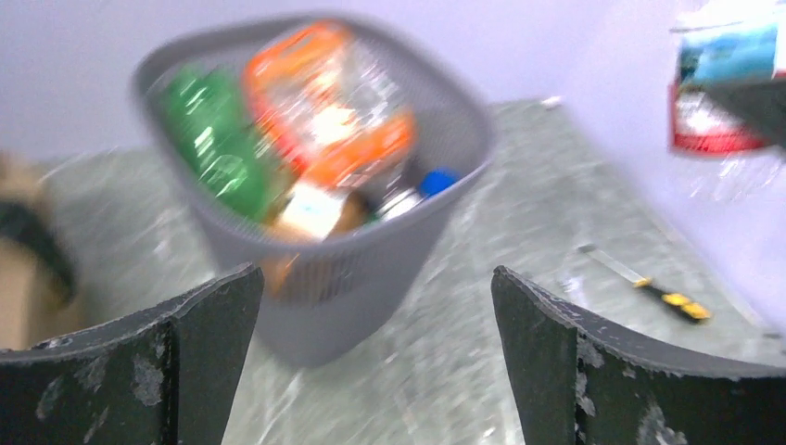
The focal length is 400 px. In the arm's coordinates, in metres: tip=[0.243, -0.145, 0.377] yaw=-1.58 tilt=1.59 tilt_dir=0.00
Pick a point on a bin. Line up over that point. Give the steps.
Bin: pixel (353, 273)
Where the gripper would land: below the image
Gap right in the image ≈ 0.001 m
Gap up in the image ≈ 0.073 m
Image right, in the arm's axes = (cos(yaw), sin(yaw)) = (cos(-1.58), sin(-1.58)) = (-0.009, -1.000)
Image up, in the arm's axes = (-sin(yaw), cos(yaw)) = (1.000, -0.009)
Move = gap right × image right + gap up × image up = 0.001 × (-0.009, -1.000) + 0.073 × (1.000, -0.009) = (0.073, -0.002) m
New position = tip + move = (0.243, -0.145) + (0.073, -0.002) = (0.316, -0.147) m
Distance to move = √(0.073² + (-0.002)²) = 0.073 m
Already lined up (within 0.02 m)? 0.073 ≥ 0.02, so no
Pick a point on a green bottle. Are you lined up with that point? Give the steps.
Green bottle: pixel (220, 144)
Where the gripper would land: below the image
Gap right in the image ≈ -0.109 m
Gap up in the image ≈ 0.156 m
Image right, in the arm's axes = (cos(yaw), sin(yaw)) = (cos(-1.58), sin(-1.58)) = (-0.009, -1.000)
Image up, in the arm's axes = (-sin(yaw), cos(yaw)) = (1.000, -0.009)
Move = gap right × image right + gap up × image up = -0.109 × (-0.009, -1.000) + 0.156 × (1.000, -0.009) = (0.157, 0.108) m
New position = tip + move = (0.243, -0.145) + (0.157, 0.108) = (0.400, -0.037) m
Distance to move = √(0.157² + 0.108²) = 0.191 m
Lined up (within 0.02 m)? 0.191 ≥ 0.02, so no
